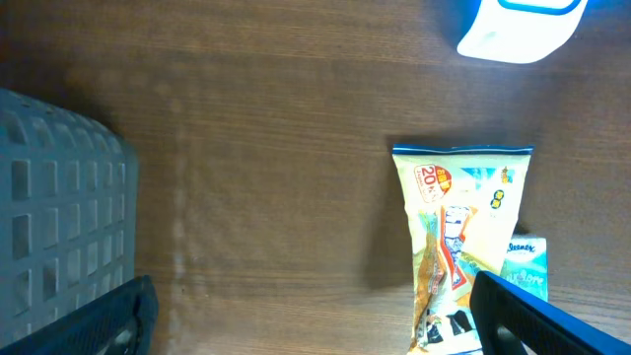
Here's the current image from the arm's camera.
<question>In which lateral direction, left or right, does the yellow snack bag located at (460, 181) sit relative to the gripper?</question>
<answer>Right.</answer>
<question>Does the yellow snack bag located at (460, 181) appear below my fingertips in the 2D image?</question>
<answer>No.</answer>
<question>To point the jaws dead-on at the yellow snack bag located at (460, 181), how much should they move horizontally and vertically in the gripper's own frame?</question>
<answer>Right by 0.145 meters, then down by 0.072 meters.</answer>
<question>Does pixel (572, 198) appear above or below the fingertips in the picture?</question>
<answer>Above.</answer>
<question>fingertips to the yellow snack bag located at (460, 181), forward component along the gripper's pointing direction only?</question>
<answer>About 0.217 meters.</answer>
